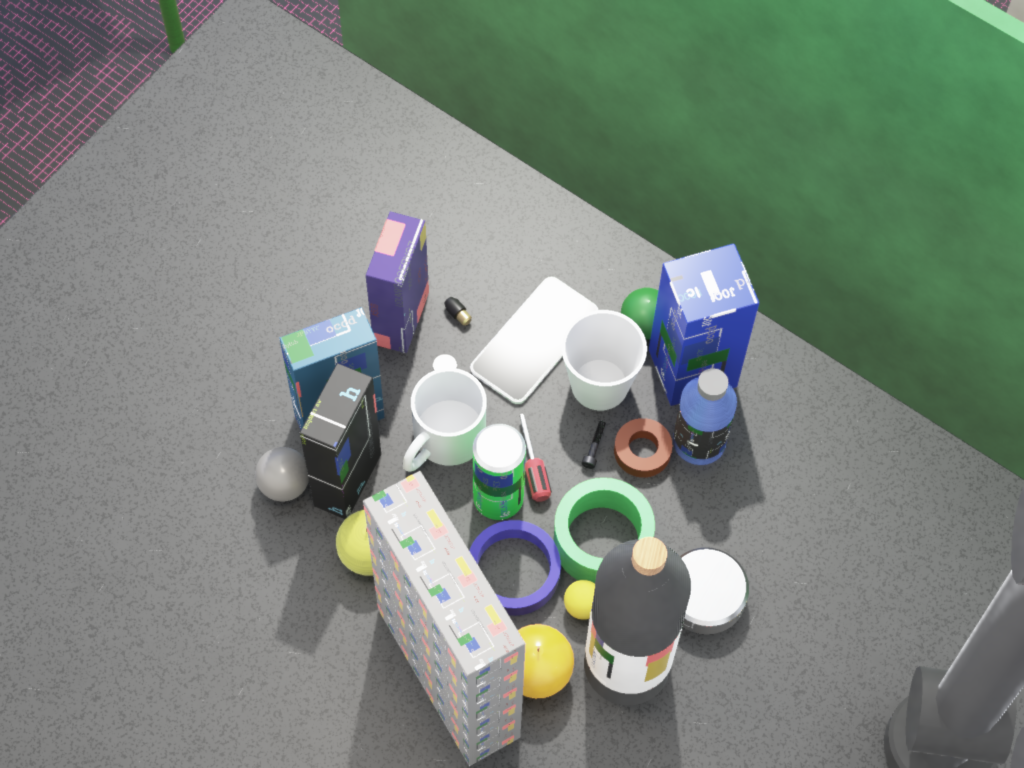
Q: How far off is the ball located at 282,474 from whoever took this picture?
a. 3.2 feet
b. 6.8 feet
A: b.
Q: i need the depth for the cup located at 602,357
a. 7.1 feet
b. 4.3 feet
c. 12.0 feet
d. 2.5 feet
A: a.
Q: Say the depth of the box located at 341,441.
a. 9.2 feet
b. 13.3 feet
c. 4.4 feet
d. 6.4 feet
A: d.
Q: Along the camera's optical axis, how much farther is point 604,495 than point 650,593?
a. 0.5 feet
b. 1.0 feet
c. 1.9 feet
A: b.
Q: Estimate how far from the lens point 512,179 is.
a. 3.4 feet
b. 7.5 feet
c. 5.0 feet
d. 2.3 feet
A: b.
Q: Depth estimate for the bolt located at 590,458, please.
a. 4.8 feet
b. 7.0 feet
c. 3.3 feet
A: b.
